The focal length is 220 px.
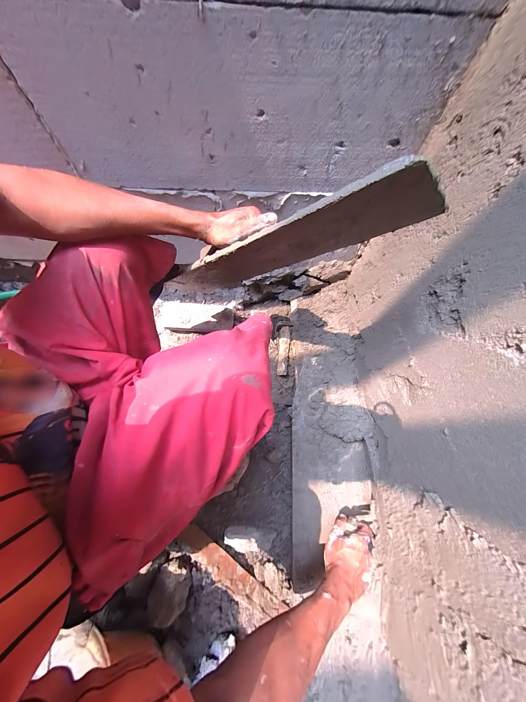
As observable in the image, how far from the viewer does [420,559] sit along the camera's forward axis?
1.175 ft

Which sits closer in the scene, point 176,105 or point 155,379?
point 155,379

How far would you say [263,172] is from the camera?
413 mm

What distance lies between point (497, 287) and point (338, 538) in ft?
1.526

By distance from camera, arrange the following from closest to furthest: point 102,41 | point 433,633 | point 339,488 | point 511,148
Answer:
point 511,148 → point 102,41 → point 433,633 → point 339,488

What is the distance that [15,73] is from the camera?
0.299 metres

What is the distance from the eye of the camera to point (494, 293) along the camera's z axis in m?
0.260

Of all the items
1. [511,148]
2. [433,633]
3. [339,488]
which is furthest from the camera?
[339,488]

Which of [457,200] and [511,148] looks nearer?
[511,148]

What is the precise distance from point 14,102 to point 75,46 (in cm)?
13.7

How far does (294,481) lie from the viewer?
53.7cm

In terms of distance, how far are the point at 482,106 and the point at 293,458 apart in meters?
0.668

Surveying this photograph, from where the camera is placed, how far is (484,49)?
0.904 ft

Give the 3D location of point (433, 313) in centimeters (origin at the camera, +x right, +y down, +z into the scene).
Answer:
(26.6, -5.8, 35.1)

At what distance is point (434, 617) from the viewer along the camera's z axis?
32.9 centimetres

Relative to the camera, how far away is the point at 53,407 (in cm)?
27.1

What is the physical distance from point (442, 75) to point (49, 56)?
51.3cm

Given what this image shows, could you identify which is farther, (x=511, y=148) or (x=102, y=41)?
(x=102, y=41)

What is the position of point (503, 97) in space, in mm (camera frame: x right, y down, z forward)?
(275, -289, 257)

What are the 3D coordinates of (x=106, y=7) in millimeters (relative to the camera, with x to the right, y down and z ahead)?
(-176, -387, 253)

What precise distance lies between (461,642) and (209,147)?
2.623 feet

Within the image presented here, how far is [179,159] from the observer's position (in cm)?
39.5

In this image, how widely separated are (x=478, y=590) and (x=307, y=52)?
687 millimetres
